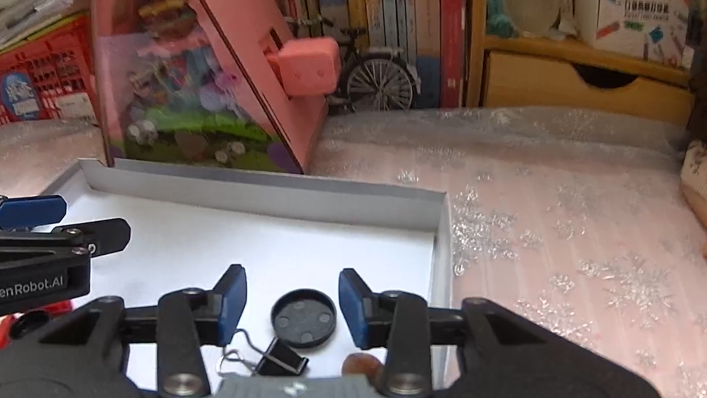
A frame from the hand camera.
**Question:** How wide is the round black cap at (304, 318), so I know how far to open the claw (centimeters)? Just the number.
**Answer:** 3.4

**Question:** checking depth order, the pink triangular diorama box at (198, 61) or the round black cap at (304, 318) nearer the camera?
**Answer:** round black cap

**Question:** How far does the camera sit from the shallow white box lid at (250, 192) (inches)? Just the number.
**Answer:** 10.0

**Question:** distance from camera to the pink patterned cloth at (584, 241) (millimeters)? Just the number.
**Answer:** 201

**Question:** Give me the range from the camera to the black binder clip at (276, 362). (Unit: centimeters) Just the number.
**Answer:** 16.1

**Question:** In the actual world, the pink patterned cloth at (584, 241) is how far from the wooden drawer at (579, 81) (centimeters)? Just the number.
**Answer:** 14.8

